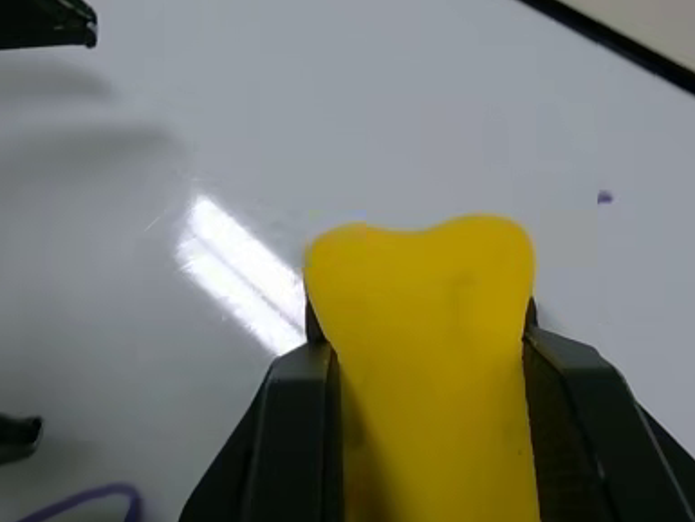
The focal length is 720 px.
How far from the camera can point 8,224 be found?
5.40 inches

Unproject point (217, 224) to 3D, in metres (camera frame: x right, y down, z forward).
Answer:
(-0.024, -0.007, 0.133)

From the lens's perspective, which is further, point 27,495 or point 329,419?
point 27,495

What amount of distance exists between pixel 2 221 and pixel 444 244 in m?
0.087

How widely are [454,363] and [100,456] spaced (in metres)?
0.060

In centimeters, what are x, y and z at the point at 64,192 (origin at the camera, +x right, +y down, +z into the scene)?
(-5.5, -1.3, 14.0)

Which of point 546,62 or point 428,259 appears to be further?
point 546,62

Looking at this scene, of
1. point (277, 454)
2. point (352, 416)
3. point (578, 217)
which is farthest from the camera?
point (578, 217)

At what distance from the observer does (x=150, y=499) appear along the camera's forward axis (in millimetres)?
110

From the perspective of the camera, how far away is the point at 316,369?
0.087 meters

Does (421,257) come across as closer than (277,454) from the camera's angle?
No

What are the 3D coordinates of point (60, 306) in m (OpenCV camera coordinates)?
(-0.052, 0.008, 0.129)

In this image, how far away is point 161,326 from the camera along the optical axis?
0.125m

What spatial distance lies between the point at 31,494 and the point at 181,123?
74mm

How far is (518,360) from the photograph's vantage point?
95mm

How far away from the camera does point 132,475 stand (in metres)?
0.112

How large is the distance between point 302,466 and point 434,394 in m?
0.029

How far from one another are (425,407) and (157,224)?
0.068 meters

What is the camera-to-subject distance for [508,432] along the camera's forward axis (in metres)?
0.090

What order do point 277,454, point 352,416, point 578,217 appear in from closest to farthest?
point 277,454 < point 352,416 < point 578,217

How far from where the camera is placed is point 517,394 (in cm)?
9.3

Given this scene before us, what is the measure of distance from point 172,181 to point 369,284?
55 millimetres

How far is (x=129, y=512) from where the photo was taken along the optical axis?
0.109m
